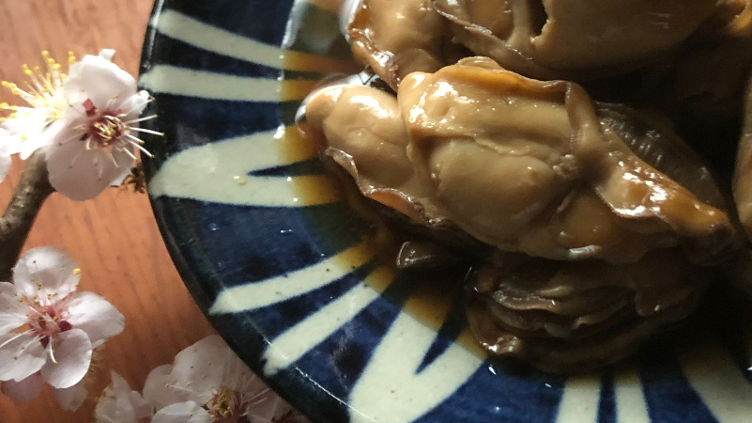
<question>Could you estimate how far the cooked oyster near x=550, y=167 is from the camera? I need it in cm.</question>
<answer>26.2 centimetres</answer>
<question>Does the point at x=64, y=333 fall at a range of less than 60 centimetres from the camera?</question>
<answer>yep</answer>
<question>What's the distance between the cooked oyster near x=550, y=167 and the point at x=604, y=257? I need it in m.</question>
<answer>0.017 metres</answer>
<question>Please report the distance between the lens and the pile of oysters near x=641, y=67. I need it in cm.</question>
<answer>27.4 centimetres</answer>
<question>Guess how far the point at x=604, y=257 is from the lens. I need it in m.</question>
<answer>0.261 metres</answer>
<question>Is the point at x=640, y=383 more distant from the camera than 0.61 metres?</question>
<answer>nope</answer>
